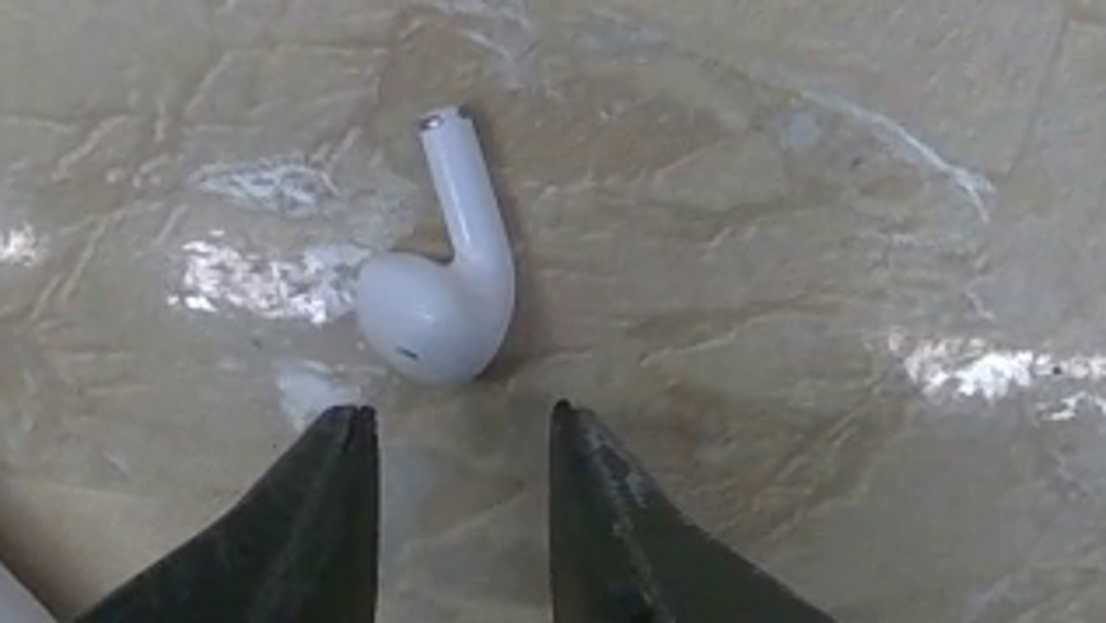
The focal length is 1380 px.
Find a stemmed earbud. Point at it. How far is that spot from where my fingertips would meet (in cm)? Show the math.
Where the fingertips would meet: pixel (459, 439), depth ≈ 14.9 cm
Stemmed earbud: pixel (439, 271), depth ≈ 16.2 cm
Forward = object depth - fingertip depth = 16.2 - 14.9 = 1.3 cm
Right of the fingertips ≈ -0.2 cm
Down from the fingertips ≈ -1.8 cm
Straight-line distance = sqrt(forward^2 + right^2 + down^2) = sqrt(1.3^2 + (-0.2)^2 + (-1.8)^2) = 2.2 cm
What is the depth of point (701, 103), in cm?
15.7
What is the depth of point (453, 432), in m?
0.172
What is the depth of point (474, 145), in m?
0.160
